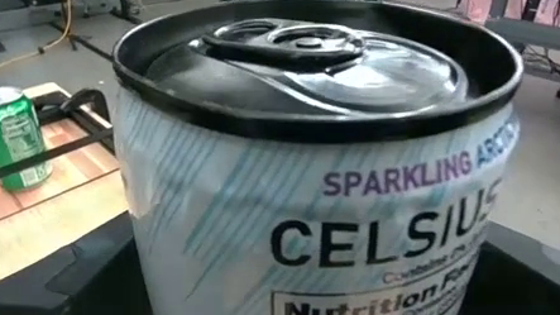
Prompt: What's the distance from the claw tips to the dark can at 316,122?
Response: 2.5 inches.

